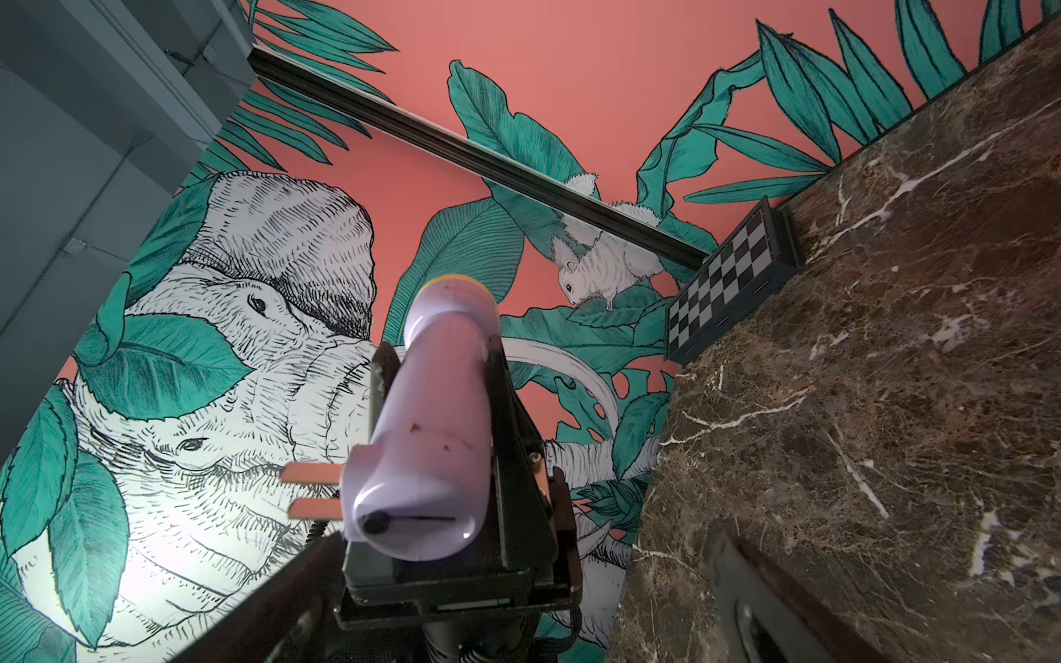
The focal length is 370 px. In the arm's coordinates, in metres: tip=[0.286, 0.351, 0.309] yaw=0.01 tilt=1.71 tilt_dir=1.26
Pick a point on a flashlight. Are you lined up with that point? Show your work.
Flashlight: at (436, 413)
Where the gripper would land if lowered straight down: (527, 553)
Gap right in the image ≈ 0.016 m (as if seen from straight overhead; perspective puts the point's pixel left of the landing spot)
Gap up in the image ≈ 0.017 m
Image right, in the arm's axes = (cos(yaw), sin(yaw)) = (cos(0.01), sin(0.01)) = (1.000, 0.010)
Image up, in the arm's axes = (-sin(yaw), cos(yaw)) = (-0.010, 1.000)
Move = gap right × image right + gap up × image up = 0.016 × (1.000, 0.010) + 0.017 × (-0.010, 1.000) = (0.016, 0.017) m
Target = tip + move = (0.286, 0.351) + (0.016, 0.017) = (0.302, 0.368) m
Distance to move = √(0.016² + 0.017²) = 0.023 m
Lined up (within 0.02 m)? 0.023 ≥ 0.02, so no
